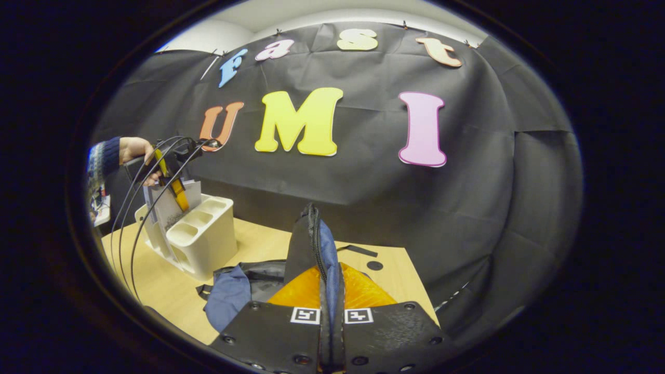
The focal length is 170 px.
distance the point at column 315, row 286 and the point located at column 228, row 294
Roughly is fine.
317 mm
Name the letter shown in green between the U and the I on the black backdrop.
It's an M, but it's yellow, not green.
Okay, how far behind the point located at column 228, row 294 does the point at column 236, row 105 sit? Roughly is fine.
335 mm
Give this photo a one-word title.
Letters
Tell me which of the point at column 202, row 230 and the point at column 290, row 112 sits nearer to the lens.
The point at column 202, row 230
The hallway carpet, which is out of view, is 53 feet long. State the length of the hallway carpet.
53 feet
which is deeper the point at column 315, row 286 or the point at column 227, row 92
The point at column 227, row 92
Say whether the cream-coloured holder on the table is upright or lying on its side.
The cream-coloured holder is standing upright.
